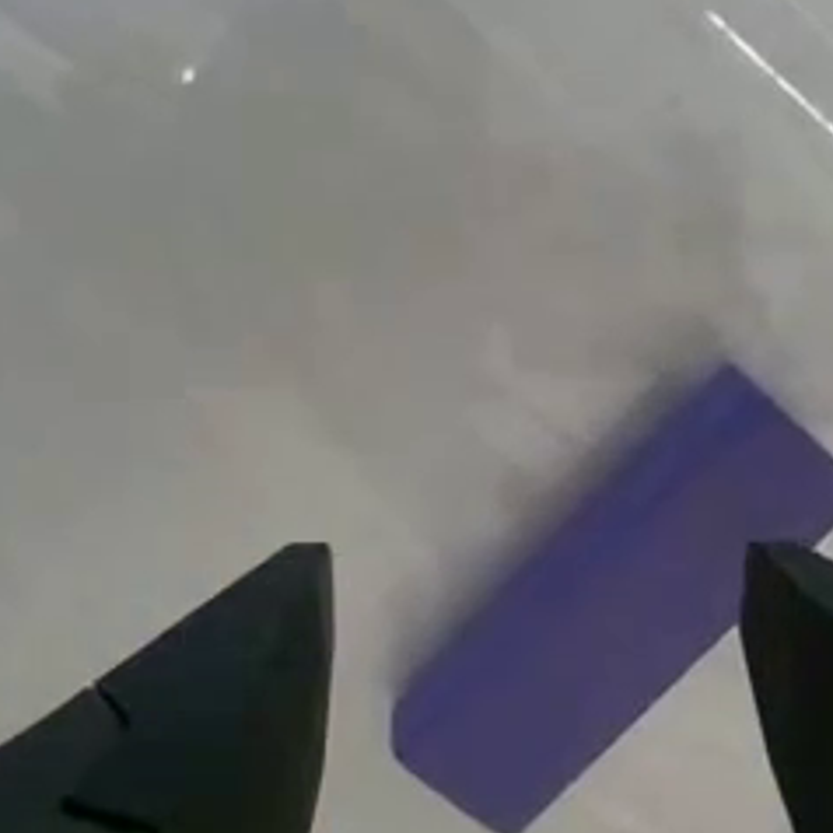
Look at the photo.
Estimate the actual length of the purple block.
~7.4 cm.
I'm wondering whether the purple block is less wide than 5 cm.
Yes.
